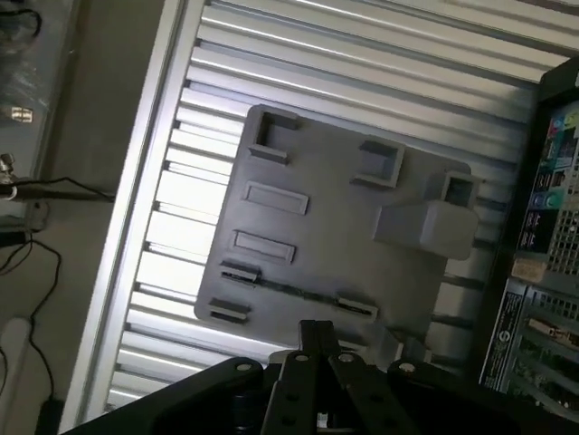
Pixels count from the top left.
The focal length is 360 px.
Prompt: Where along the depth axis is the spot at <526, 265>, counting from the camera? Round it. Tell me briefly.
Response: Looks like 30 cm.

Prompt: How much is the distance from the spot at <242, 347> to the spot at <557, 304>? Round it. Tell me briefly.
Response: Looks like 27 cm.

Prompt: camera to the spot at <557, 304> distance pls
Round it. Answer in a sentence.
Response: I'd say 28 cm.

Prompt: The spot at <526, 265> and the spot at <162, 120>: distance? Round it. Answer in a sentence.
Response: The distance is about 35 cm.

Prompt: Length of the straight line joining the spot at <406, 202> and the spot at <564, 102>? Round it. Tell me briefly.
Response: Roughly 16 cm.

